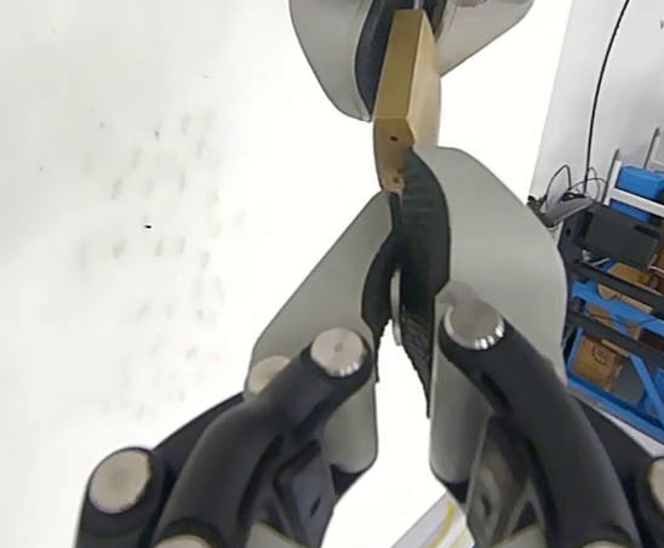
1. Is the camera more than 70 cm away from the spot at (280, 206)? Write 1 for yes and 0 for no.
0
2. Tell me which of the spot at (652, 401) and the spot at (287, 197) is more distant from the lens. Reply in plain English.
Of the two, the spot at (652, 401) and the spot at (287, 197), the farther is the spot at (652, 401).
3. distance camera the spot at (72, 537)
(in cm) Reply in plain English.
The depth of the spot at (72, 537) is 27.6 cm.
